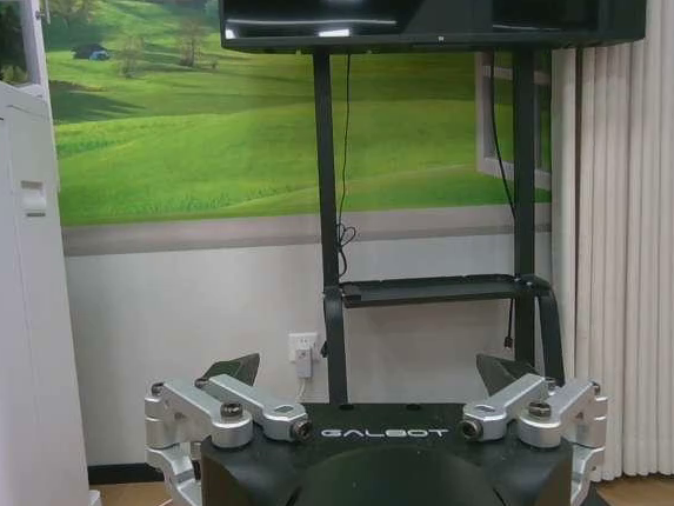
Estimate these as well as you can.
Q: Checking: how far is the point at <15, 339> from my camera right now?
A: 2.8 feet
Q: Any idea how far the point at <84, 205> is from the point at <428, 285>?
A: 3.1 feet
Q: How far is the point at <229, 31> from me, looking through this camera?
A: 3.2 feet
